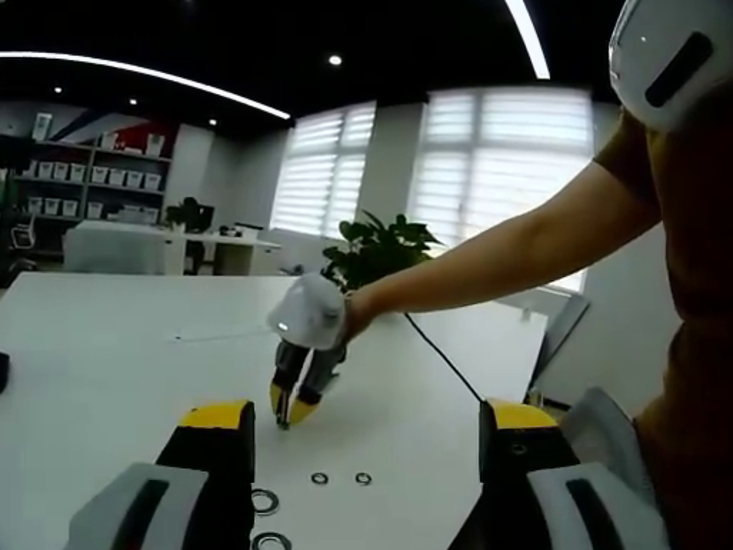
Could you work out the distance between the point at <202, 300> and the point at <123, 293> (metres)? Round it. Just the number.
0.25
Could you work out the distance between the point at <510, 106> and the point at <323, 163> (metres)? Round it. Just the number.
2.43
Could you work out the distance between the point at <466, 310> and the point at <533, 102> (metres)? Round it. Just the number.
2.10
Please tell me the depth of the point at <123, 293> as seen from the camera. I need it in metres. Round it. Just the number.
0.67
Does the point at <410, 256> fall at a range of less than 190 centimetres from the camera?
yep
